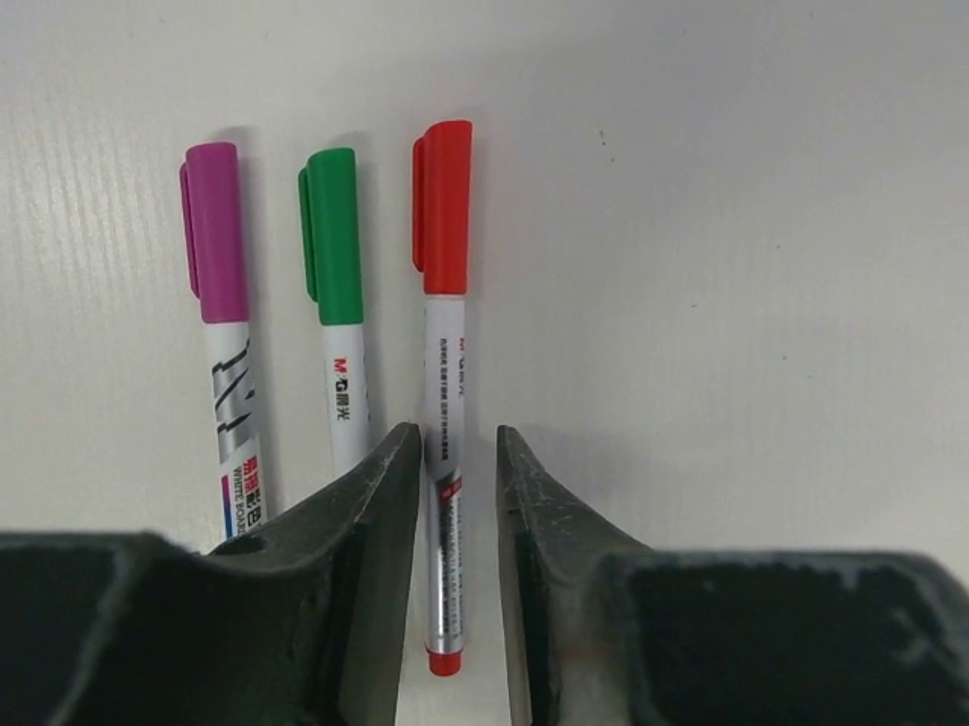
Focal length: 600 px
After the wrist spins the camera half a turn around its viewing axis, where would the red cap seen at (x=442, y=152) be relative to the magenta cap seen at (x=209, y=170): right or left?
A. left B. right
Answer: A. left
In a Ken Burns effect going from the magenta cap seen at (x=209, y=170) to the red cap seen at (x=442, y=152), does the view drift left or right?
A. left B. right
Answer: B. right
